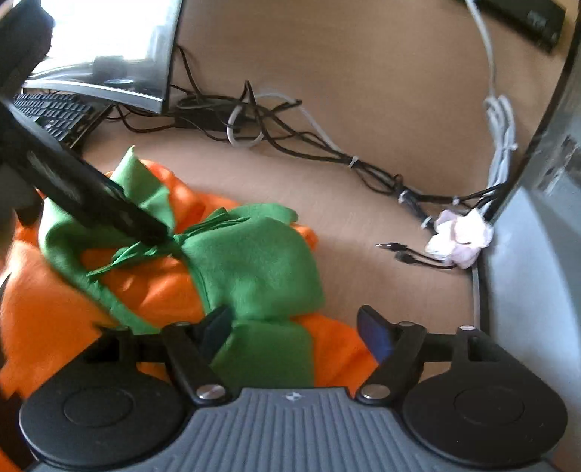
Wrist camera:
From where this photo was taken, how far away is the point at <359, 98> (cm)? 32.9 centimeters
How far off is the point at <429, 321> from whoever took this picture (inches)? 8.9 inches
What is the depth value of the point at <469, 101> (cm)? 26.4 centimeters
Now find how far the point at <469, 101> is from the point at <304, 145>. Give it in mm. 247 millimeters
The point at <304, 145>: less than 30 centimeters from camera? no
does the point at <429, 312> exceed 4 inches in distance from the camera yes
